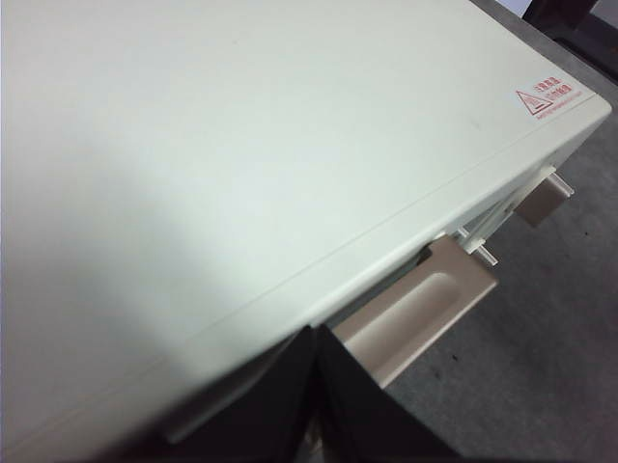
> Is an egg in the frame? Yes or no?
no
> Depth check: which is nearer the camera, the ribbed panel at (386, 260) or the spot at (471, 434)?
I can't see the ribbed panel here.
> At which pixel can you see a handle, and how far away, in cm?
(425, 309), 14 cm
